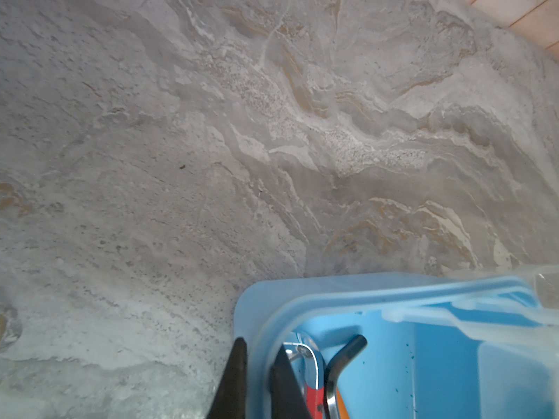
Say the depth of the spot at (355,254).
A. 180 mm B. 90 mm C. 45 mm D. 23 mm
A
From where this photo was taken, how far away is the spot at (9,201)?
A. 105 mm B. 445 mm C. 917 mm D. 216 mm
A
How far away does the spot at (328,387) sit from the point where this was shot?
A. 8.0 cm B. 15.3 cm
B
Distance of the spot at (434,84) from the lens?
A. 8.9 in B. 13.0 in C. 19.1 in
A
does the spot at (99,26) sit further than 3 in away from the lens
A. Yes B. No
A
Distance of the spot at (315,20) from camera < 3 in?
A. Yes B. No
B
